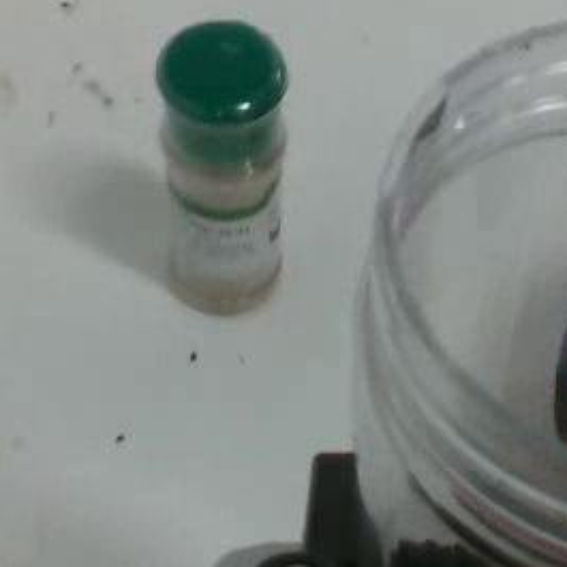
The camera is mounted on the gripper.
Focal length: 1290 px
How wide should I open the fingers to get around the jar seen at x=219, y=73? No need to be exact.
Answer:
34 mm
